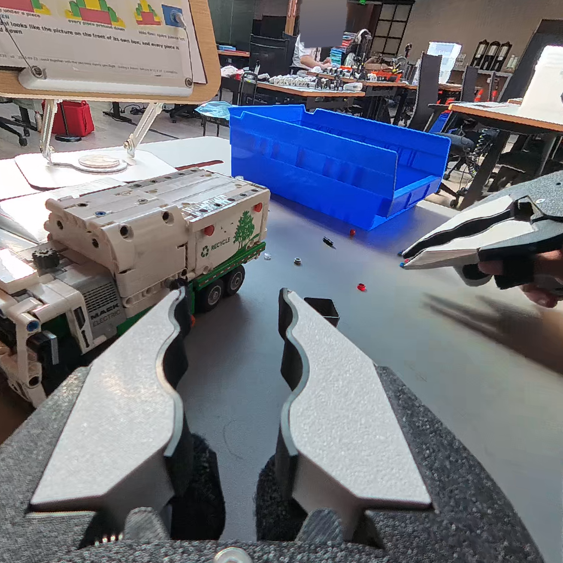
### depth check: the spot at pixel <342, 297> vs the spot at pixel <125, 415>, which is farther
The spot at pixel <342, 297>.

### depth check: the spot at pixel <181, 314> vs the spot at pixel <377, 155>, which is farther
The spot at pixel <377, 155>.

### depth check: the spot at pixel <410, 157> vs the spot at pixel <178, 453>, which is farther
The spot at pixel <410, 157>.

